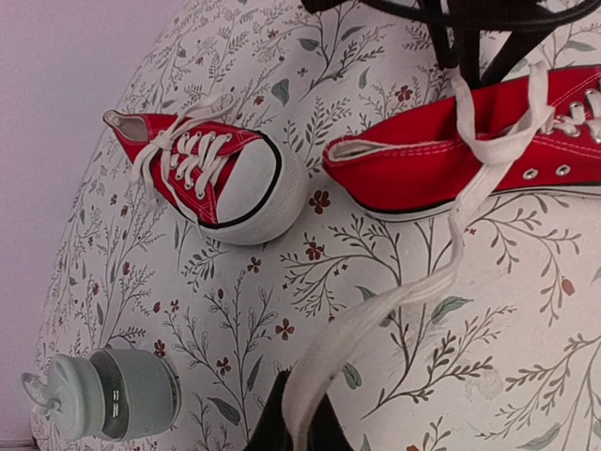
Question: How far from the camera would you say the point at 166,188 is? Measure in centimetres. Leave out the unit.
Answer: 25.0

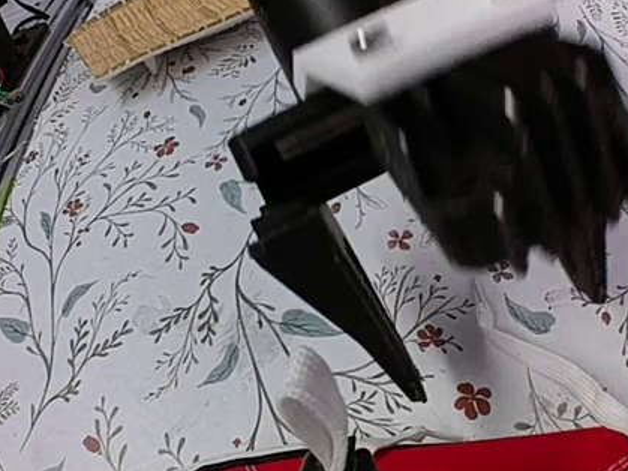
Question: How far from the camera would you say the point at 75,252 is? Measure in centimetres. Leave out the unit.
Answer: 29.2

